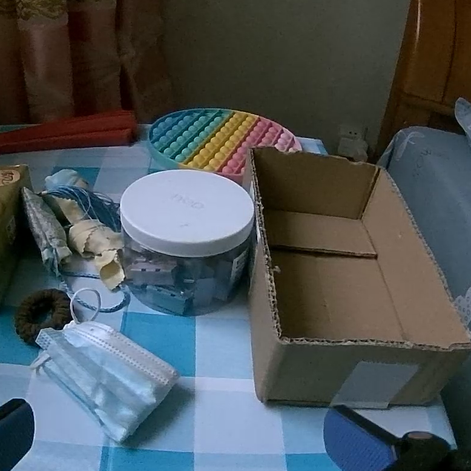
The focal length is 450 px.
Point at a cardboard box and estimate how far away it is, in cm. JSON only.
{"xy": [355, 319], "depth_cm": 33.6}
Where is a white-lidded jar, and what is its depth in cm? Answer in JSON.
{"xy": [187, 224], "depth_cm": 30.0}
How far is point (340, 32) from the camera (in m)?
0.980
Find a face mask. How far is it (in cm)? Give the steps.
Location: (106, 372)
Edge pixels: (62, 329), (151, 411)
Span in pixels = sqrt((151 - 62)^2 + (411 - 329)^2) = 121 px
Physical span: about 7.4 cm
Depth = focal length * physical span / span in pixels = 450 * 7.4 / 121 = 27.5 cm
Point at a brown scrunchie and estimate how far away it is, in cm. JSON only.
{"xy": [49, 300], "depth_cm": 32.1}
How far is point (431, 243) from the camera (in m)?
0.830
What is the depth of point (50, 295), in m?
0.322
